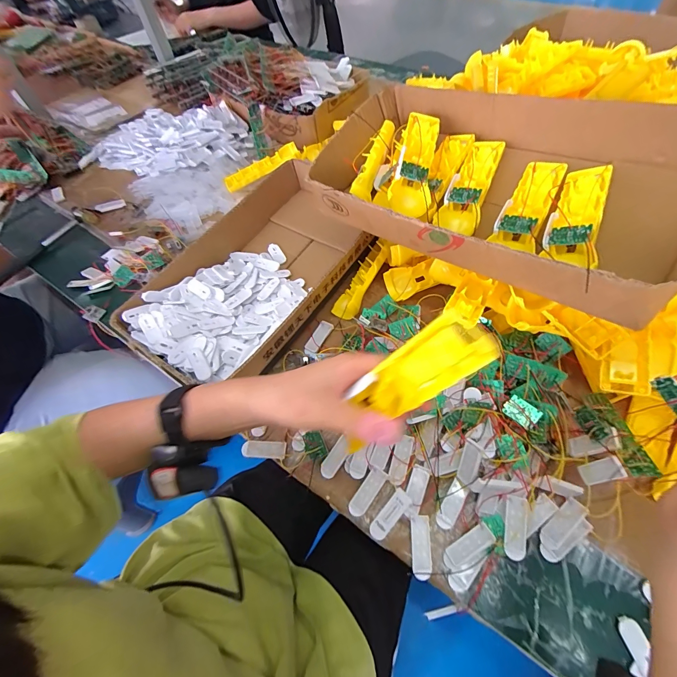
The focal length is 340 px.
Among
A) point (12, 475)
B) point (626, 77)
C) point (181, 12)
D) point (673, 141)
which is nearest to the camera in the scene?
point (12, 475)

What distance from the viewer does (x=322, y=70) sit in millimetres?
825

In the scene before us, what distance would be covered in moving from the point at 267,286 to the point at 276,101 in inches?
19.42

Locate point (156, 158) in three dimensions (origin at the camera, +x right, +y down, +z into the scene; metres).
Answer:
(-0.408, -0.406, 0.766)

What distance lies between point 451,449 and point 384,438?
20.0 cm

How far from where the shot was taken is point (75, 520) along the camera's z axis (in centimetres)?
30.2

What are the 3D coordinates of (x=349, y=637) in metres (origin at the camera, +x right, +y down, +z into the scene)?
(0.015, 0.402, 0.467)

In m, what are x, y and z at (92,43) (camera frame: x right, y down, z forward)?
(-0.904, -1.088, 1.252)

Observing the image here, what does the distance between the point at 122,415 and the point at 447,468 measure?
345mm

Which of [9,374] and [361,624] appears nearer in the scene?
[361,624]

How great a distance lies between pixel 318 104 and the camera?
28.86 inches

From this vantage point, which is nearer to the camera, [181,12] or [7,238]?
[7,238]

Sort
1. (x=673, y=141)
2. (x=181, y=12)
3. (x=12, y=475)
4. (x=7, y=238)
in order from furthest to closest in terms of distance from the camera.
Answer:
(x=181, y=12) > (x=7, y=238) > (x=673, y=141) > (x=12, y=475)

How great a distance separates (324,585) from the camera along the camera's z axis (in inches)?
20.10

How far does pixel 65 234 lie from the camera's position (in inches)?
27.83

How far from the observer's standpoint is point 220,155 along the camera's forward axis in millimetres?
769

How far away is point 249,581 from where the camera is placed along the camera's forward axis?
18.30 inches

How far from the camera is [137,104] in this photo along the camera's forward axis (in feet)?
3.38

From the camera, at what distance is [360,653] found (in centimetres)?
46.4

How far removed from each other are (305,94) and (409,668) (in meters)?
1.49

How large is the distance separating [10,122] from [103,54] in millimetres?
891

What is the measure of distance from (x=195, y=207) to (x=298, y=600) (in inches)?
27.96

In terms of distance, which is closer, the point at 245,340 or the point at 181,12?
the point at 245,340
